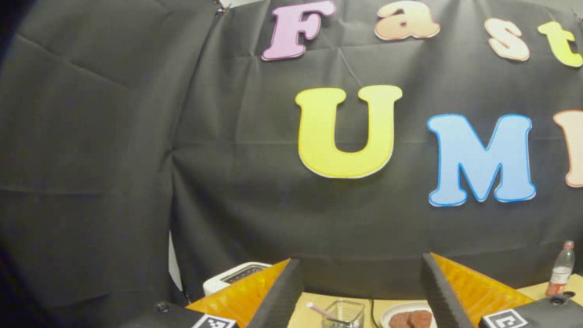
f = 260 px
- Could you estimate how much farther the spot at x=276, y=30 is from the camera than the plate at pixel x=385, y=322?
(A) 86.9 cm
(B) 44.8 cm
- B
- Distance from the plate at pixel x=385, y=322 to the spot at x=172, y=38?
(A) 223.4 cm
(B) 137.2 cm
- B
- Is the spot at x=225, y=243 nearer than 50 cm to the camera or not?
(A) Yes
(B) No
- B
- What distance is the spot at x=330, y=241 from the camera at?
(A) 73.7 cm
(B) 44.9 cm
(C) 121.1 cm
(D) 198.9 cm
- A
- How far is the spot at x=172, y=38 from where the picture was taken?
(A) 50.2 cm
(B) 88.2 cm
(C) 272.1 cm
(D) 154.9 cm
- B
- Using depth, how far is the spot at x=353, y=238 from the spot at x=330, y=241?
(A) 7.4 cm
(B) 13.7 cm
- A
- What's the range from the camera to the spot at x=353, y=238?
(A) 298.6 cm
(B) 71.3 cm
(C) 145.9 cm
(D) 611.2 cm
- B
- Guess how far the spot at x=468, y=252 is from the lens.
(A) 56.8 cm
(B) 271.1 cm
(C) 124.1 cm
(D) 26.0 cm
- A
